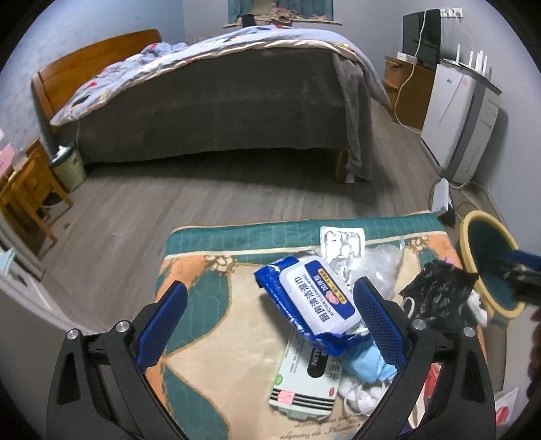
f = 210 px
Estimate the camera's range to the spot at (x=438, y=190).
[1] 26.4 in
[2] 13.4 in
[1]

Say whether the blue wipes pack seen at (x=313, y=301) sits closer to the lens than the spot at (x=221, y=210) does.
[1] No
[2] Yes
[2]

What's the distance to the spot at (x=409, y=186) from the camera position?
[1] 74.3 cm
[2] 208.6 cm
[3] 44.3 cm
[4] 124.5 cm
[1]

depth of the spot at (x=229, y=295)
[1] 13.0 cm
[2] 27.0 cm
[2]

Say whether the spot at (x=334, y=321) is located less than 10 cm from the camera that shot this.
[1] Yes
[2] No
[2]

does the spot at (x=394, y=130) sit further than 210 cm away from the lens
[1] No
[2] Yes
[1]

